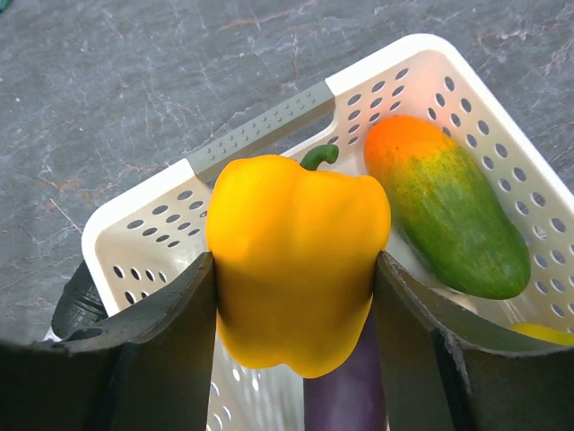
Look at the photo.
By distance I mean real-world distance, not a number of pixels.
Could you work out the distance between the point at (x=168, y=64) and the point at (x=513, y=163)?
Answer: My estimate is 25.5 centimeters.
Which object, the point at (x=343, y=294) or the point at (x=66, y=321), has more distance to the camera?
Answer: Probably the point at (x=66, y=321).
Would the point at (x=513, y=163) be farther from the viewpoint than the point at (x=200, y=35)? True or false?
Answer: False
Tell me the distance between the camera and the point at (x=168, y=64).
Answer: 30.7 centimeters, roughly.
